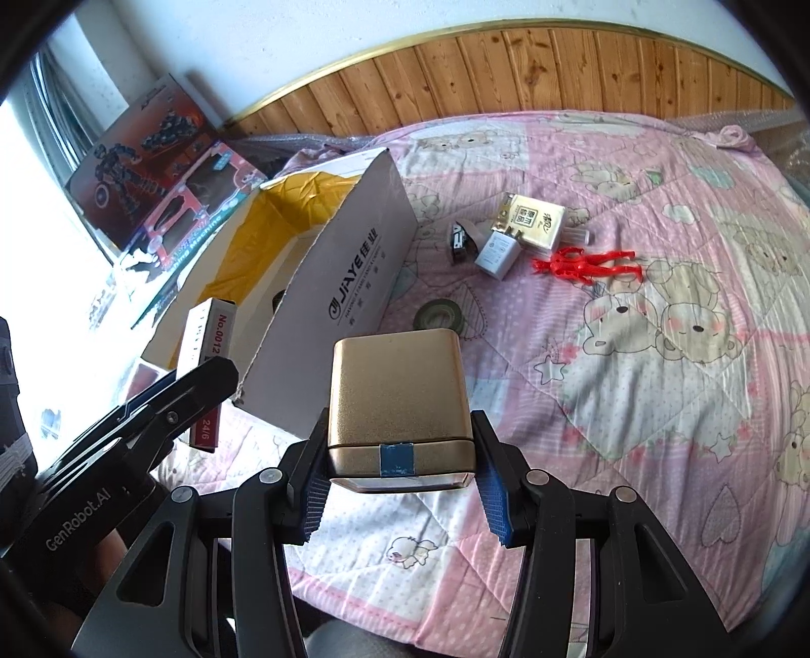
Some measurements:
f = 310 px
Distance (the gold tin located at (398,399), the phone charger located at (499,252)): 24 cm
the phone charger located at (499,252) breadth: 3 cm
the cream packet located at (536,225) compared to the gold tin located at (398,399), nearer: The gold tin
the phone charger located at (499,252) depth estimate: 30 cm
